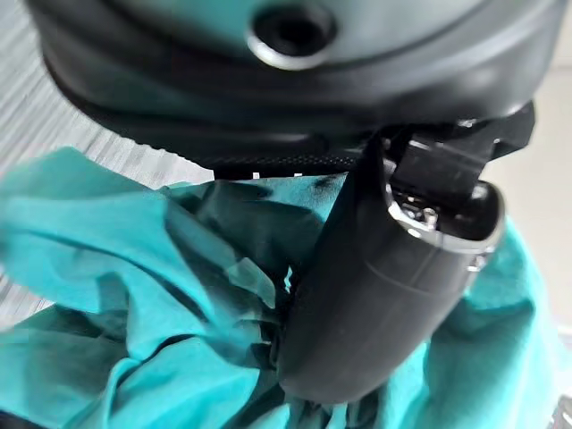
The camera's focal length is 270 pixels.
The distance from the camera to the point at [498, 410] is 7.7 cm.
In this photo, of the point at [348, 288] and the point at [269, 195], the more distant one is the point at [269, 195].
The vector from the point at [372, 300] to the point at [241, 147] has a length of 4.9 cm.
